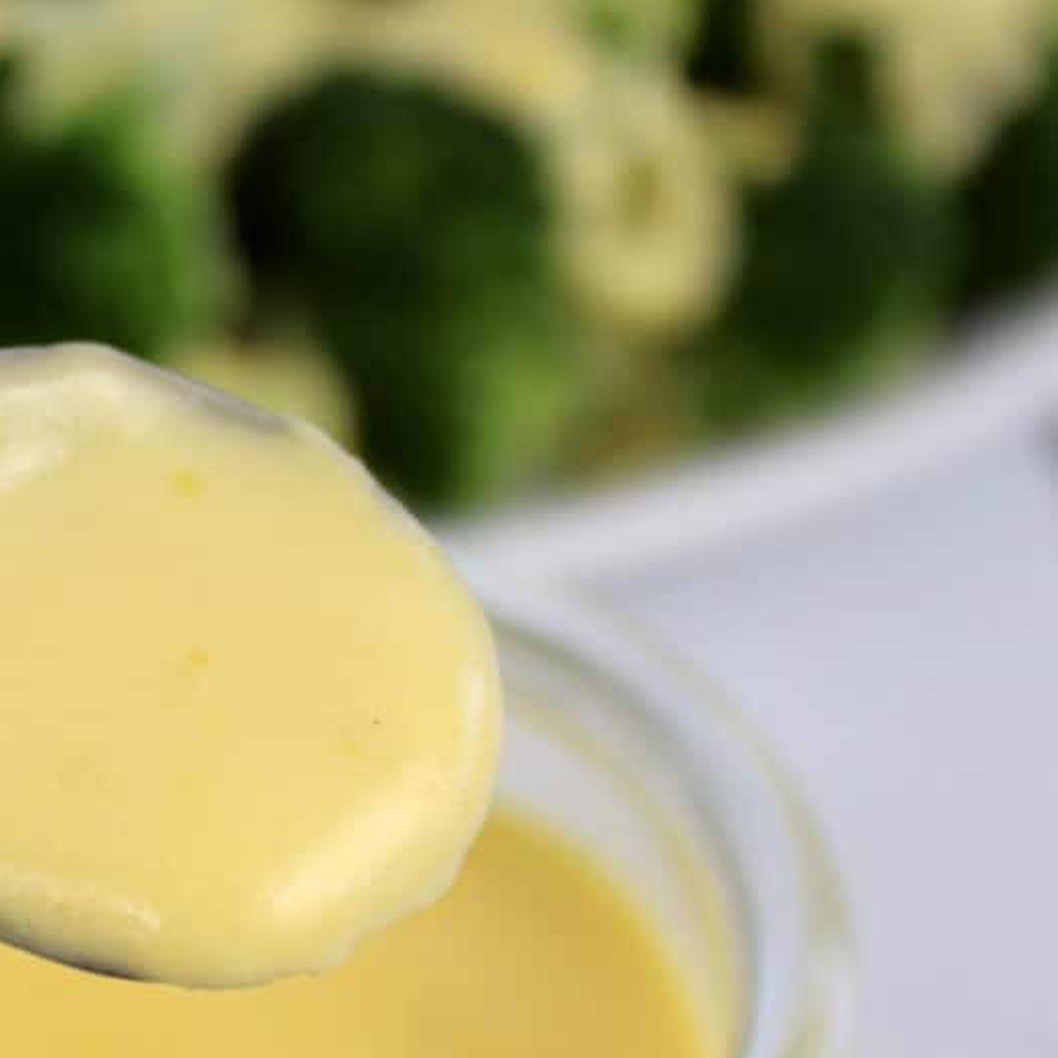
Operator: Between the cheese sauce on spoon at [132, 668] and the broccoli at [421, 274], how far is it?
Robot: 18.3 cm.
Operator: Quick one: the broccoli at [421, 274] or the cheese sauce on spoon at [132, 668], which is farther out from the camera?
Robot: The broccoli.
